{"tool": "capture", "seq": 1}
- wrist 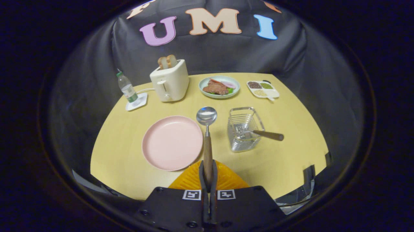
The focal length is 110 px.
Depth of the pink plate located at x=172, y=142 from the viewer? Somewhere near 32.6 cm.
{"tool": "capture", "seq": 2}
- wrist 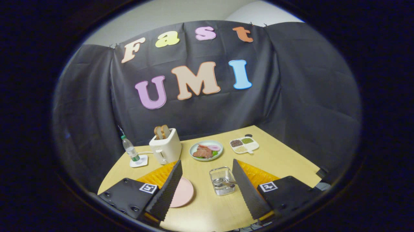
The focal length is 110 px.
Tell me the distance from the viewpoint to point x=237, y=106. 88.9 cm, roughly.
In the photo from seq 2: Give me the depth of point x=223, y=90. Roughly 83.9 cm from the viewpoint.
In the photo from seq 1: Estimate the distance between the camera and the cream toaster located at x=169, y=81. Estimated at 38.0 cm.
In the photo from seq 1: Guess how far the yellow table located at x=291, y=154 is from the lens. The yellow table located at x=291, y=154 sits about 25.6 cm away.
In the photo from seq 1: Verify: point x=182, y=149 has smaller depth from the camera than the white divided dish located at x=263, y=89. Yes
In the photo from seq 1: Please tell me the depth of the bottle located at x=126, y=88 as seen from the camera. That's 38.5 cm.
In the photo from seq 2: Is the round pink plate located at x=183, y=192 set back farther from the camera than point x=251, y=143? No
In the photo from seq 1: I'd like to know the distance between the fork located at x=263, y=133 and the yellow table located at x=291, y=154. About 19.5 cm, straight-line.
